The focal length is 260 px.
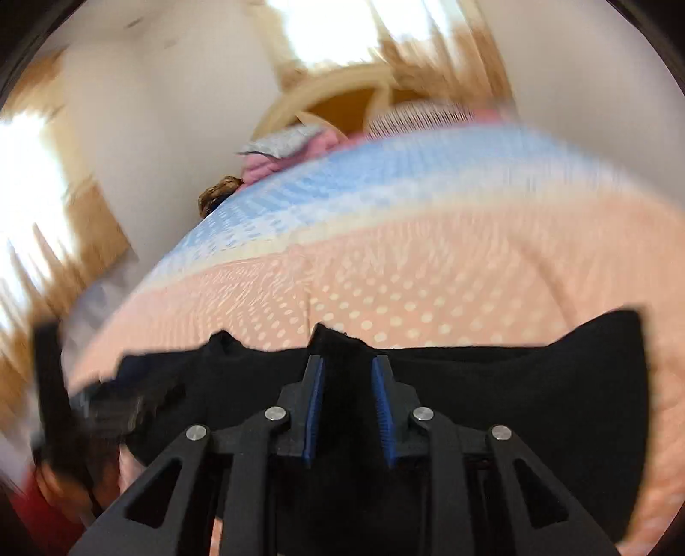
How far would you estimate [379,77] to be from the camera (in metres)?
1.243

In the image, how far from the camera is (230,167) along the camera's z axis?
1.810 meters

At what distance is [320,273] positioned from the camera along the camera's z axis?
1.029 ft

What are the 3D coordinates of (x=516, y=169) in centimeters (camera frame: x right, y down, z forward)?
(33.5, -24.8, 39.7)

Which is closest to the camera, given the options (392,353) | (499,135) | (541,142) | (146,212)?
(392,353)

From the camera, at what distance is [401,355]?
176 millimetres

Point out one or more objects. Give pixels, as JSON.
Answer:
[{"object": "pants", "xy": [534, 385]}]

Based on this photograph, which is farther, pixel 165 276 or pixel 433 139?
pixel 433 139

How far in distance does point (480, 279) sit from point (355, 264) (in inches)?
5.71

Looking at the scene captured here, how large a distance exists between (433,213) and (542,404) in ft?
1.029

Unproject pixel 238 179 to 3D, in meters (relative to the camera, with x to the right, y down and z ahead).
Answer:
(-0.779, -0.839, 1.668)

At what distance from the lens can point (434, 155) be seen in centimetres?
61.1

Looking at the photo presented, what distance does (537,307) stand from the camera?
164 millimetres

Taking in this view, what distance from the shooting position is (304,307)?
0.268 metres

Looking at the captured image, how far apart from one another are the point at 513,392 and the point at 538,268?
149 millimetres

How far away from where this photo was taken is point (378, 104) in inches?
53.61

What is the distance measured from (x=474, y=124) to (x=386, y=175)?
80.0 cm

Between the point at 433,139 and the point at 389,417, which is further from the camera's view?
the point at 433,139
